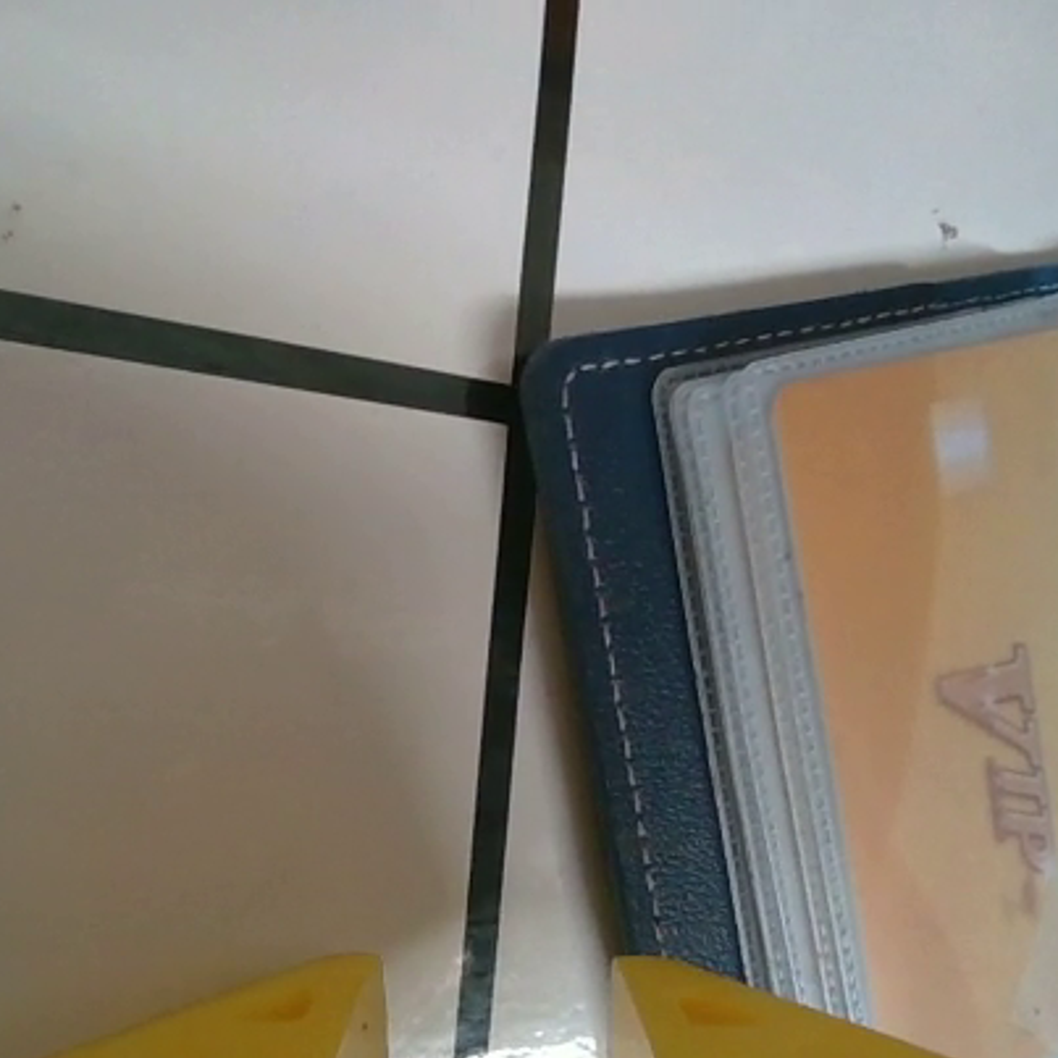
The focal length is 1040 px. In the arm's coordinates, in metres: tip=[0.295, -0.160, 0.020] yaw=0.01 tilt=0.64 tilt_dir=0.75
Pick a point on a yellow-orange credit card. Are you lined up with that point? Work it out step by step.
Yellow-orange credit card: at (977, 670)
Spot straight below the gripper: (442, 962)
Error right in the image ~ 0.063 m
Error up in the image ~ 0.027 m
Image right, in the arm's axes = (cos(yaw), sin(yaw)) = (cos(0.01), sin(0.01)) = (1.000, 0.010)
Image up, in the arm's axes = (-sin(yaw), cos(yaw)) = (-0.010, 1.000)
Move = error right * image right + error up * image up = 0.063 * (1.000, 0.010) + 0.027 * (-0.010, 1.000) = (0.063, 0.028) m
Target = tip + move = (0.295, -0.160) + (0.063, 0.028) = (0.358, -0.132) m
Distance to move = sqrt(0.063**2 + 0.028**2) = 0.069 m
Lined up (within 0.02 m)? 0.069 >= 0.02, so no
